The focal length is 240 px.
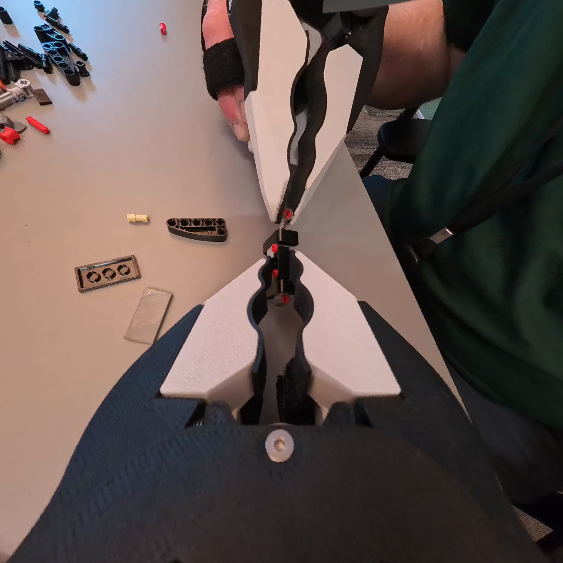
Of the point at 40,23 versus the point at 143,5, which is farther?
the point at 143,5

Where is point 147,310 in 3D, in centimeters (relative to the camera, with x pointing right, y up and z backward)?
(-8.1, -1.7, -14.2)

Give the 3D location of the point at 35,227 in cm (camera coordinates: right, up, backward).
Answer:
(-15.3, 3.4, -14.6)

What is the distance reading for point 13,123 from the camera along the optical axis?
0.17m

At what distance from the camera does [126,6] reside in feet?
0.79

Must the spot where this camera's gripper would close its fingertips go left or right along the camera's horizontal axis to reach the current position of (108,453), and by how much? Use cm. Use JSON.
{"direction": "left", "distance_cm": 3.8}

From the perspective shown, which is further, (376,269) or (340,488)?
(376,269)

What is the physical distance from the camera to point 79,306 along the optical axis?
0.449 ft

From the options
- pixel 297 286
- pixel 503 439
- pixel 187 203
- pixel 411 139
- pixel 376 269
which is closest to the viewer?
pixel 297 286

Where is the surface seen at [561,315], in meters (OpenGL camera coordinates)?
(0.193, -0.024, -0.163)

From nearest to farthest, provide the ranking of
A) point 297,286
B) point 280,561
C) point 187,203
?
point 280,561
point 297,286
point 187,203

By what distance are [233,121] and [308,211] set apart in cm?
8.6

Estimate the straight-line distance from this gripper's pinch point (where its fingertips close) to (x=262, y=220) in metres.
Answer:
0.05

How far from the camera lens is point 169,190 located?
178 mm

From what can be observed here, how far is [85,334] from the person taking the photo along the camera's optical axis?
0.435ft

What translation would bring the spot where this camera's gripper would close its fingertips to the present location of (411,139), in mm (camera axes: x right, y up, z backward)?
(203, 207, -218)

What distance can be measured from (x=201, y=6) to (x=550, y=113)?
0.36m

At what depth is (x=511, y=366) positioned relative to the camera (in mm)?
200

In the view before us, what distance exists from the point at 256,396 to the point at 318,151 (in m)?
0.15

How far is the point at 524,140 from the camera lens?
0.17 m

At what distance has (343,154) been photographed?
24.1cm

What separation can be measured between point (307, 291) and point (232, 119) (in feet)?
0.43

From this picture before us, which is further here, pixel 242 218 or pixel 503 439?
pixel 503 439

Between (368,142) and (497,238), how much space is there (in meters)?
1.60

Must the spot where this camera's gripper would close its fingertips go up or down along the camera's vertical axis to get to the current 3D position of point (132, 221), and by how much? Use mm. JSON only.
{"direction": "up", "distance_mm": 26}

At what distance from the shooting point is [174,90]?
216 mm

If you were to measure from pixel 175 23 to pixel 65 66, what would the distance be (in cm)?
13.5
